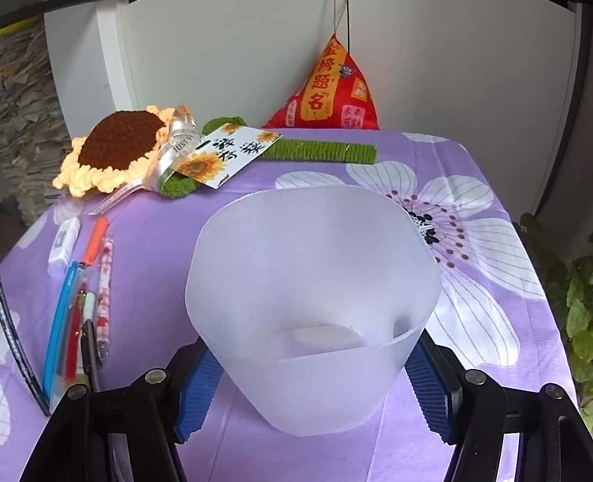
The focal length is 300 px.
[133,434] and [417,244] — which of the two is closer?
[133,434]

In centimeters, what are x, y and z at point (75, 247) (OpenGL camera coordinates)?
(-22.7, -0.7, -24.2)

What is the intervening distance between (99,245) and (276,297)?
0.207 meters

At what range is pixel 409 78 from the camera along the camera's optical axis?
484 millimetres

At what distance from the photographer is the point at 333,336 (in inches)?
5.80

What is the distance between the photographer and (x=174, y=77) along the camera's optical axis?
1.811 feet

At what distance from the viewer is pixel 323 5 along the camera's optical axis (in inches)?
16.38

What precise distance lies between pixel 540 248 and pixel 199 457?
0.589 metres

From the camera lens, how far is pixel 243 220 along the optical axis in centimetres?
10.5

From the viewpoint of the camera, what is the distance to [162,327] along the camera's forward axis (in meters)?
0.171

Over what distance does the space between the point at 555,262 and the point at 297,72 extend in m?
0.615

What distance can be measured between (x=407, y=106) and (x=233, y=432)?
1.972 ft

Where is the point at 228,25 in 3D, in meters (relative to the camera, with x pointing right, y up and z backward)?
(-0.144, 0.428, -0.462)

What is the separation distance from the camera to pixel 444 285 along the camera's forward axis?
178 millimetres

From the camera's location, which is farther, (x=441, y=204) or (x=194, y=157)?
(x=194, y=157)

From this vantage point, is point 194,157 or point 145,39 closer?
point 194,157

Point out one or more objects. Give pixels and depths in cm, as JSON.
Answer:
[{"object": "pens", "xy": [79, 298], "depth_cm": 18.2}, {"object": "red pyramid cushion", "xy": [327, 90], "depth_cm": 41.4}, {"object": "flowered cloth", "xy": [484, 344], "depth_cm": 14.0}, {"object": "frosted white cup", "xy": [312, 297], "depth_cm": 13.6}]

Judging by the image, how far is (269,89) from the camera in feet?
1.804
